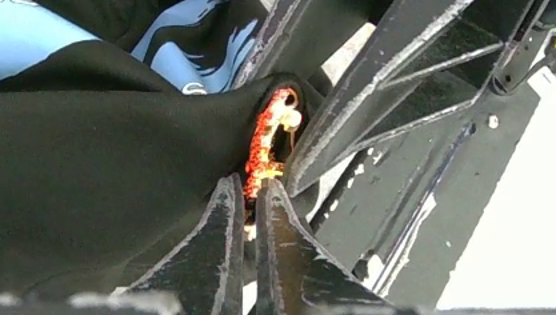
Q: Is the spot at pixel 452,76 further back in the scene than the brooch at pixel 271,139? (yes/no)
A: Yes
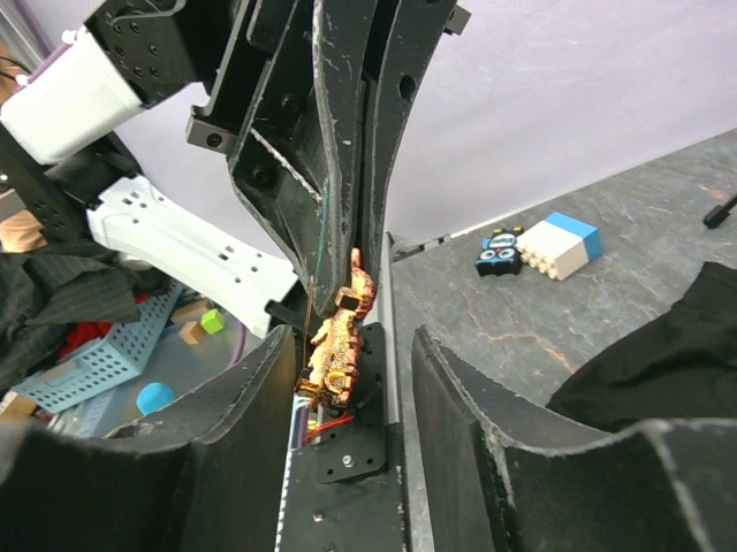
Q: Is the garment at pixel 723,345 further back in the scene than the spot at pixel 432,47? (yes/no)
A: Yes
